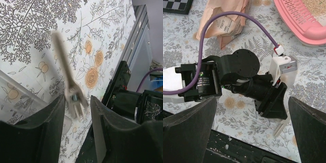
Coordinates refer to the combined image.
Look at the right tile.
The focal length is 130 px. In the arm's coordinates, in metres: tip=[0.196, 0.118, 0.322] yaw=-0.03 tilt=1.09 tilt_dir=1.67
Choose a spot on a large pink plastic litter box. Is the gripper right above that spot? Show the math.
Large pink plastic litter box: at (321, 31)
Going straight down, the gripper lands at: (270, 105)
Error right in the picture ≈ 0.137 m
Error up in the picture ≈ 0.195 m
Picture right, in the arm's axes = (cos(yaw), sin(yaw)) = (cos(-0.03), sin(-0.03)) = (1.000, -0.030)
Picture up, in the arm's axes = (-sin(yaw), cos(yaw)) = (0.030, 1.000)
Move = error right × picture right + error up × picture up = 0.137 × (1.000, -0.030) + 0.195 × (0.030, 1.000) = (0.143, 0.191) m
New position = tip + move = (0.196, 0.118) + (0.143, 0.191) = (0.339, 0.309) m
Length of the move = √(0.143² + 0.191²) = 0.239 m
Lined up (within 0.02 m)? 0.239 ≥ 0.02, so no
